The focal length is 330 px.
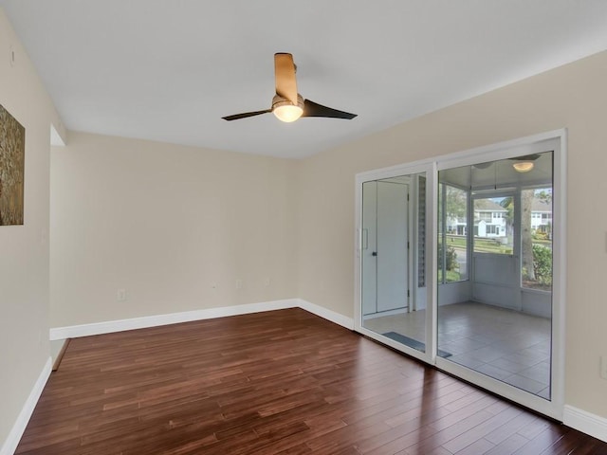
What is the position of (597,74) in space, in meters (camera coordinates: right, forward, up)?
(1.90, 2.13, 0.99)

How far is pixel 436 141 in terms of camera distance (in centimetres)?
319

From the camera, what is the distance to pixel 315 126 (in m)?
3.70

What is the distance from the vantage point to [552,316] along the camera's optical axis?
7.75ft

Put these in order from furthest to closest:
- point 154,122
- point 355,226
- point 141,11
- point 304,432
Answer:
point 355,226, point 154,122, point 304,432, point 141,11

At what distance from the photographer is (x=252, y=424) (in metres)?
2.25

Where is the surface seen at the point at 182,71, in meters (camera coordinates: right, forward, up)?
(-0.88, 2.41, 1.14)

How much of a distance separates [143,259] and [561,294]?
437cm

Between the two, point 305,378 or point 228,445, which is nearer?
point 228,445

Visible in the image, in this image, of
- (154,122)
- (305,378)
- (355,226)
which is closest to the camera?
(305,378)

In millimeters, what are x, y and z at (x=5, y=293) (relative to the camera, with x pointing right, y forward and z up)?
(-1679, 1860, -371)

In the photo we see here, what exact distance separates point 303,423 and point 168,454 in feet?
2.83

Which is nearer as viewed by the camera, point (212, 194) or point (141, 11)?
point (141, 11)

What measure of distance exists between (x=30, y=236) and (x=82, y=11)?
1.56 m

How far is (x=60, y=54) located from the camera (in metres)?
2.19

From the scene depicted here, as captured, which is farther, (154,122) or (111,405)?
(154,122)

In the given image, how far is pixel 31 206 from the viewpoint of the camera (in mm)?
2385

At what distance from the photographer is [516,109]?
2.56 metres

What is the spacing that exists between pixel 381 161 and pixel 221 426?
302 centimetres

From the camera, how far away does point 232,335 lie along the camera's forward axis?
13.3ft

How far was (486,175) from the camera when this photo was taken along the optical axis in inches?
113

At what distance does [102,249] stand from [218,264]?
1.47m

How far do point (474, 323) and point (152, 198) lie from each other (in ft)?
13.2
